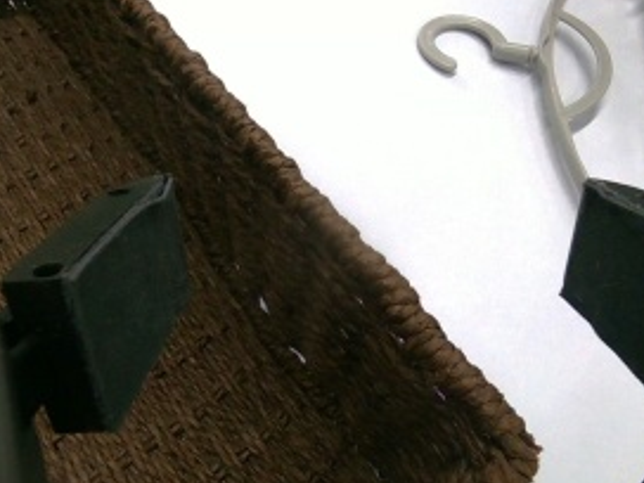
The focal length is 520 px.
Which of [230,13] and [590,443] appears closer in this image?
[590,443]

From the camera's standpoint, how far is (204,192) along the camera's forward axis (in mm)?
219

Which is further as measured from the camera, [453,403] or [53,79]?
[53,79]

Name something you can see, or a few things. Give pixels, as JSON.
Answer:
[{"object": "hanger", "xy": [569, 88]}]

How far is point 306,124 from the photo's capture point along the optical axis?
31.5cm

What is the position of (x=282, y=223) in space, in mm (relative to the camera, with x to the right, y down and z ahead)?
(-12, -5, 160)

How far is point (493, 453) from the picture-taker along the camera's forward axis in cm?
11.1

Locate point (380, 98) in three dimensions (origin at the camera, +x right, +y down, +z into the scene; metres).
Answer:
(0.038, -0.093, 0.334)

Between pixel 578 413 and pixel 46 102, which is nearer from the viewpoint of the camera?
pixel 578 413

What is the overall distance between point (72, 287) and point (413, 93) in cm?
30.5

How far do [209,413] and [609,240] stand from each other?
17.7 centimetres

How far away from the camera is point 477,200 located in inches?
11.79

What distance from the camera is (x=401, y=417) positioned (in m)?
0.156

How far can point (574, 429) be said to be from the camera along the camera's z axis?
0.233 meters

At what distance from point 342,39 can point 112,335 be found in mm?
325

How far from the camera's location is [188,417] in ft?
0.708

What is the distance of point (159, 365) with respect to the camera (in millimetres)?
227

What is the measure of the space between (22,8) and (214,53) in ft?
0.397
